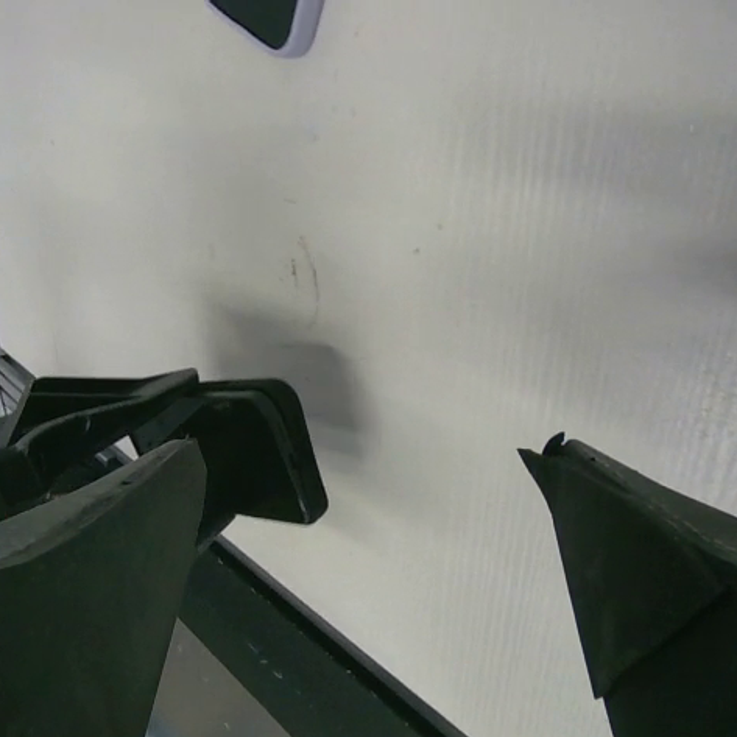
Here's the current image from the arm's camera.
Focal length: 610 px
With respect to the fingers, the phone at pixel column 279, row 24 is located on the left.
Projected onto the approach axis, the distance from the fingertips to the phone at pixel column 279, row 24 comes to 20.6cm.
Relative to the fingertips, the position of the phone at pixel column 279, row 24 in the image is higher.
